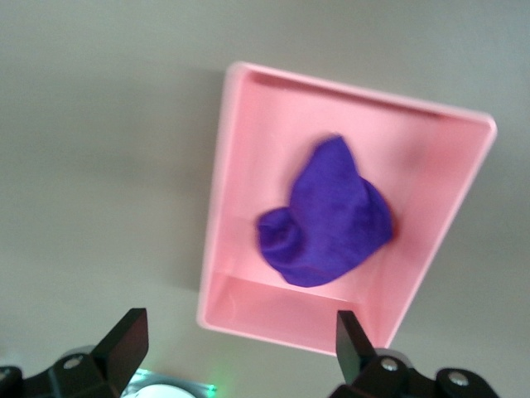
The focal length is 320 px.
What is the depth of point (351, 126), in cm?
39.2
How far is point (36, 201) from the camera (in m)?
0.479
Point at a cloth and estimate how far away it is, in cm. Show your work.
Location: (331, 215)
Endpoints: (263, 257), (369, 182)
Apparent size = sqrt((369 - 263)**2 + (257 - 182)**2) = 130 px
Actual size ~ 17.8 cm
Distance = focal length * actual size / apparent size = 320 * 17.8 / 130 = 43.8 cm
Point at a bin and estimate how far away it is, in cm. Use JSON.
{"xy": [217, 208], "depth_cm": 35.2}
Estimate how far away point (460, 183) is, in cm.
32.7
